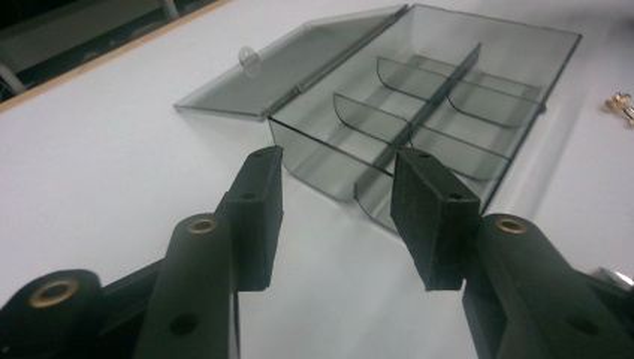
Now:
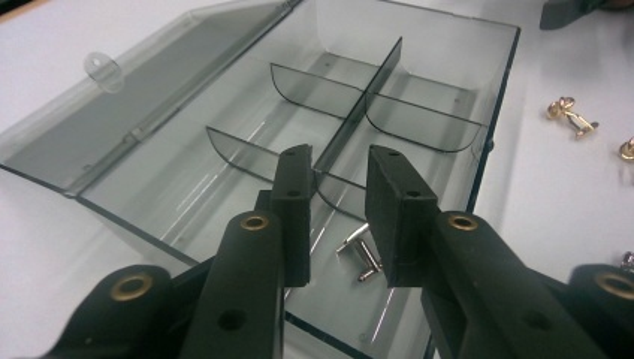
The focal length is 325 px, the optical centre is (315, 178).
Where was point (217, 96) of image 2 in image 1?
[343, 74]
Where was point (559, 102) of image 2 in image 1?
[615, 97]
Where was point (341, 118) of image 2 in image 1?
[426, 101]
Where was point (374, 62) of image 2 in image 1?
[455, 62]
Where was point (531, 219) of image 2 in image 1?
[577, 178]
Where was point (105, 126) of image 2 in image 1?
[252, 96]
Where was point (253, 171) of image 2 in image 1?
[361, 128]
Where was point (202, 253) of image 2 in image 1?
[325, 175]
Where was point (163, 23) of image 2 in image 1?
[287, 30]
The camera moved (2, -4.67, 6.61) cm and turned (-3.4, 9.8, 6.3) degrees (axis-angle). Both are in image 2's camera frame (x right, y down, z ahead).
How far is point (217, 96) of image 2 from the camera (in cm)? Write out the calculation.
Match in image 1: (343, 74)
Lens distortion: small
Without the rotation = (343, 74) rotated by (3.4, -9.8, -6.3) degrees = (274, 53)
Disparity in x = 274 - 217 = 57 px
Pixels from centre = 274 - 315 = -41 px
Depth = (focal length · move right - pixels from centre · move ahead) / disparity = (325 · 2 - (-41) · 6.61) / 57 = (650 - (-271.01)) / 57 = 921.01 / 57 = 16.2 cm
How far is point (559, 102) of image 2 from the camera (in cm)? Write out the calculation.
Match in image 1: (615, 97)
Lens distortion: small
Without the rotation = (615, 97) rotated by (3.4, -9.8, -6.3) degrees = (520, 61)
Disparity in y = 61 - 102 = -41 px
Pixels from centre = 61 - 178 = -117 px
Depth = (focal length · move down - pixels from centre · move ahead) / disparity = (325 · (-4.67) - (-117) · 6.61) / (-41) = (-1517.75 - (-773.37)) / (-41) = -744.38 / (-41) = 18.2 cm
